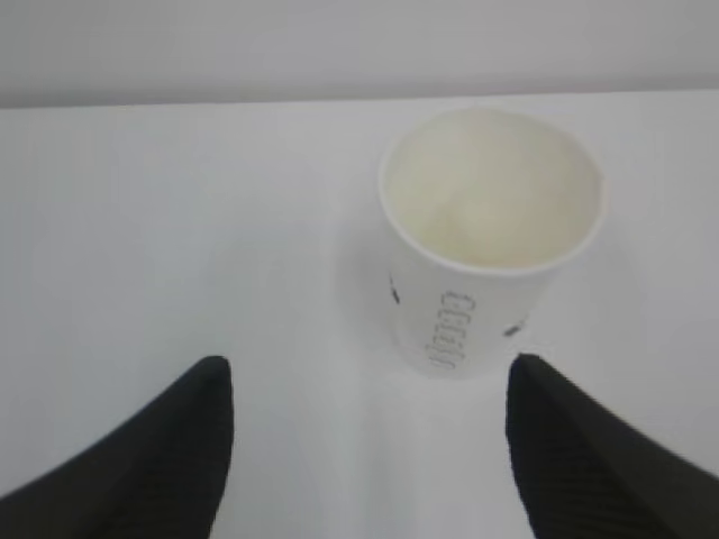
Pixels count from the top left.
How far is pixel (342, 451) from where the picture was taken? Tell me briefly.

The camera is 10.0 inches from pixel (342, 451).

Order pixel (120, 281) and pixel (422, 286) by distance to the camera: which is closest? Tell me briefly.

Going with pixel (422, 286).

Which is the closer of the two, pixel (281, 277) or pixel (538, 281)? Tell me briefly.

Pixel (538, 281) sits closer.

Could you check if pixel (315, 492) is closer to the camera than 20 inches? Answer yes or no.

yes

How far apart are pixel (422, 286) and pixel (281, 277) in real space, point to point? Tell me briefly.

Roughly 5.3 inches.

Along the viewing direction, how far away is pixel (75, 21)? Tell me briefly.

About 15.0 inches.

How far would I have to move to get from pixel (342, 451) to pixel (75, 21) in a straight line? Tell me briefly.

About 13.2 inches.

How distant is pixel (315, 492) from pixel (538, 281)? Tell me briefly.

I'd say 5.4 inches.

